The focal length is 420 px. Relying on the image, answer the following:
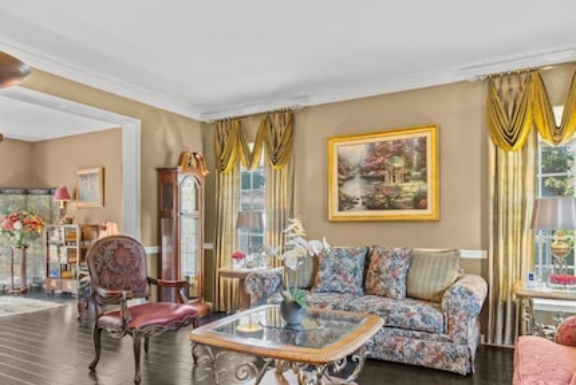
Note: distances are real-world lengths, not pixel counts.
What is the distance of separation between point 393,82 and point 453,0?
5.31ft

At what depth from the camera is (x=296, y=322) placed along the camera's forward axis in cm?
280

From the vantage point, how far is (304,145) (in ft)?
17.5

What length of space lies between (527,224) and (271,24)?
9.68 ft

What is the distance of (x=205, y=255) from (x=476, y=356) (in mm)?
3723

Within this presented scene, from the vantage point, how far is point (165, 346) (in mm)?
4004

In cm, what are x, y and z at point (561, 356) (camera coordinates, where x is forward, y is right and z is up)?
(217, 147, -88)

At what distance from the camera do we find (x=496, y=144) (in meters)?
4.13

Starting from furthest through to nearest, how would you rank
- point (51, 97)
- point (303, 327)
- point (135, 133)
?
1. point (135, 133)
2. point (51, 97)
3. point (303, 327)

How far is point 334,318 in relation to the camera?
2.99m

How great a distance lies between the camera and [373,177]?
189 inches

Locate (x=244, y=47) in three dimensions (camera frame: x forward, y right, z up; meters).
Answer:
(3.98, -0.39, 1.30)

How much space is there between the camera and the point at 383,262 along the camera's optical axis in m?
4.11

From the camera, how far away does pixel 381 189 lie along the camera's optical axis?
4.74 metres

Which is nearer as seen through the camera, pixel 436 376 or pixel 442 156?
pixel 436 376

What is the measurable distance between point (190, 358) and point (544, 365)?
2757 millimetres

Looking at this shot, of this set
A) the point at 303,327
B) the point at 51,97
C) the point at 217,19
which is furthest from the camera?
the point at 51,97

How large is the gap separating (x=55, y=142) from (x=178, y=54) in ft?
15.7

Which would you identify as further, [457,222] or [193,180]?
[193,180]

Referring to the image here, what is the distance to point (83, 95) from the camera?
4558mm

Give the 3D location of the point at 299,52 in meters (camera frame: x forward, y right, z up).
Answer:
(4.10, 0.11, 1.30)

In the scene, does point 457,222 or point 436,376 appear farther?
point 457,222

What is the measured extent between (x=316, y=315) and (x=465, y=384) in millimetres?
1234
